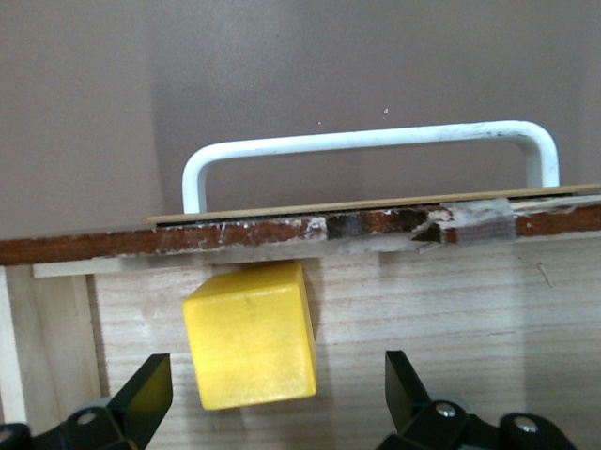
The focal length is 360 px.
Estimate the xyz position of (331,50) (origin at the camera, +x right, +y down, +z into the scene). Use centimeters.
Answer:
(2.3, -14.2, 29.1)

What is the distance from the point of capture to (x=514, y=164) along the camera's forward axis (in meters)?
0.30

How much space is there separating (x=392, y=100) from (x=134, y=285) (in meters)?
0.23

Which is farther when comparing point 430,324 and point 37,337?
point 430,324

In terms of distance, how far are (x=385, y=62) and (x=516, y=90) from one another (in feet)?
0.36

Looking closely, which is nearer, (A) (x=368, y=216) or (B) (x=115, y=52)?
(A) (x=368, y=216)

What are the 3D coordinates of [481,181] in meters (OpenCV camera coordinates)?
(0.151, -0.038, 0.305)

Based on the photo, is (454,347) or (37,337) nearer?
(37,337)

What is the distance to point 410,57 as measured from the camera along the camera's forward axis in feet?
0.96

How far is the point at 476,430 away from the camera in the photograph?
0.10m

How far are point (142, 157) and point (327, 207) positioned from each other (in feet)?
0.71

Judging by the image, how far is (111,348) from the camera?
0.20 meters

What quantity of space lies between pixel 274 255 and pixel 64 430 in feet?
0.29

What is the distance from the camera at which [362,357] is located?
0.662 feet

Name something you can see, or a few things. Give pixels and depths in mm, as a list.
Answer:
- block (249, 333): 146 mm

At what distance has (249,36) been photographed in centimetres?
28.9

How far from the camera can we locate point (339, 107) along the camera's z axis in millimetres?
297

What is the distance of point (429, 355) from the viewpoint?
7.93 inches
